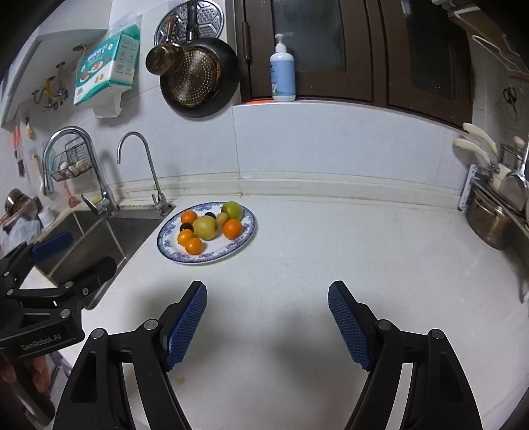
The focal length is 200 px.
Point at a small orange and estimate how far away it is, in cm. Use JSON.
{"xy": [232, 229], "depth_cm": 38.2}
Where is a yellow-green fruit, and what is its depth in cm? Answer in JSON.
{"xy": [204, 226], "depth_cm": 38.3}
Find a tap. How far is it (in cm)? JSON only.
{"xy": [162, 206], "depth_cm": 52.8}
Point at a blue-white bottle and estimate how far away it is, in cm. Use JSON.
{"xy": [281, 62], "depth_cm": 35.9}
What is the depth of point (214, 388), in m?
0.177
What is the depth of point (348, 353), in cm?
20.4
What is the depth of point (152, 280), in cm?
31.8
